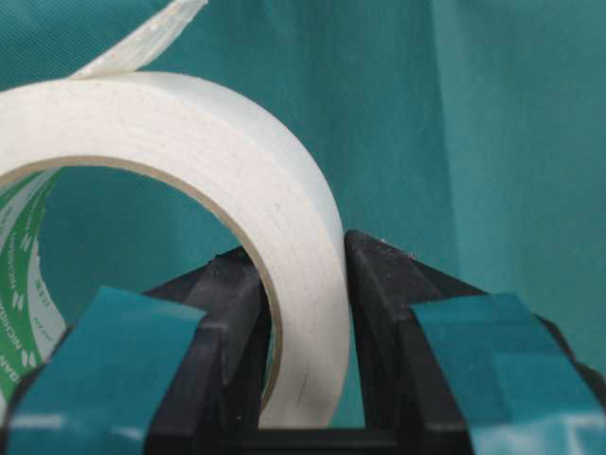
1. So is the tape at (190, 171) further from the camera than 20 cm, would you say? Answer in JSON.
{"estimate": false}
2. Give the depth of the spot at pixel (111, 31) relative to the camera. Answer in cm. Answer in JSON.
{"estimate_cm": 24.8}
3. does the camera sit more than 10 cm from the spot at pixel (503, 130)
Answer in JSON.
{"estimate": true}
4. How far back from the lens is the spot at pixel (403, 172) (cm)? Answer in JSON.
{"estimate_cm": 25.5}
